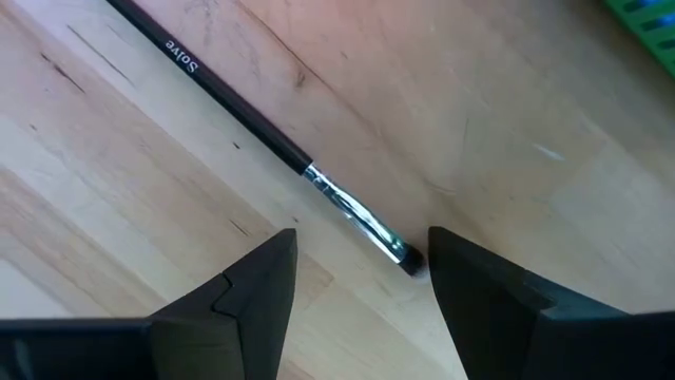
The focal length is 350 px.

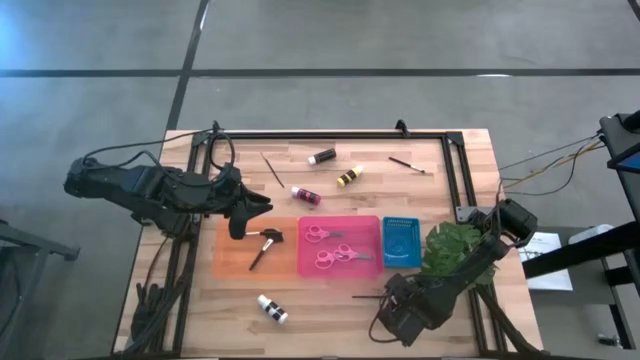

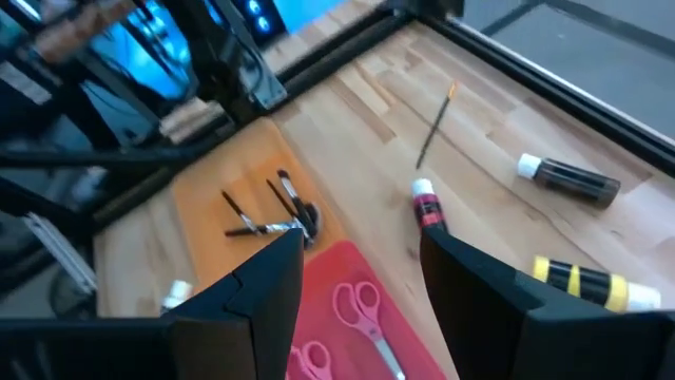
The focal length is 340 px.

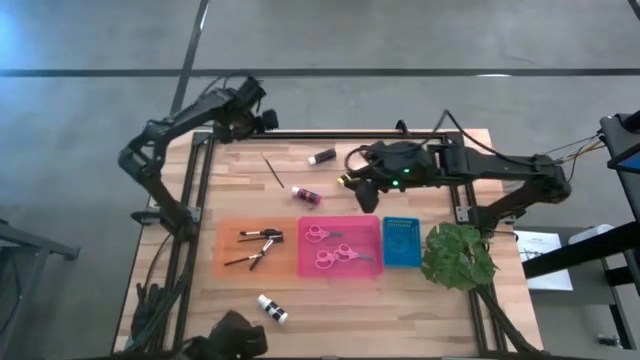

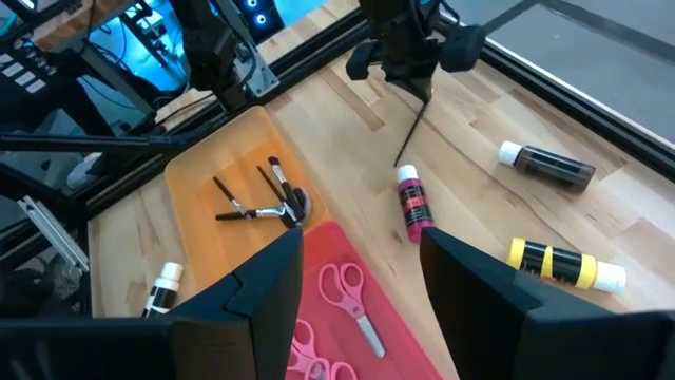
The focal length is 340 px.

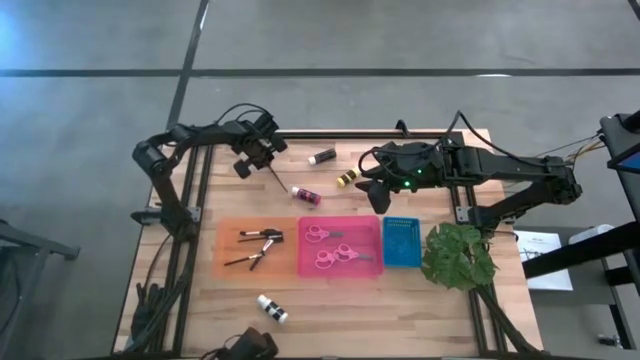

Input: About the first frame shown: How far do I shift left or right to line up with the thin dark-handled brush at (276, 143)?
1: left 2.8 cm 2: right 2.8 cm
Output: 1
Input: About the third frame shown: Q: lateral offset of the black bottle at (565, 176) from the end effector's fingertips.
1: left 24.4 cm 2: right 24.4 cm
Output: 2
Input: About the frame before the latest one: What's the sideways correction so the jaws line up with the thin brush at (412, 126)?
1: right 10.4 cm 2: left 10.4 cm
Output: 1
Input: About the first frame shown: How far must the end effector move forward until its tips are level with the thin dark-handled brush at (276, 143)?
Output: 0.6 cm
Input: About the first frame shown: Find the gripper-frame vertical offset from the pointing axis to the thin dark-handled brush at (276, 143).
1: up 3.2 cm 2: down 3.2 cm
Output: 1
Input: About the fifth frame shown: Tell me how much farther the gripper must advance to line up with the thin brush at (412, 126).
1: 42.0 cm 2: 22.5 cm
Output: 1
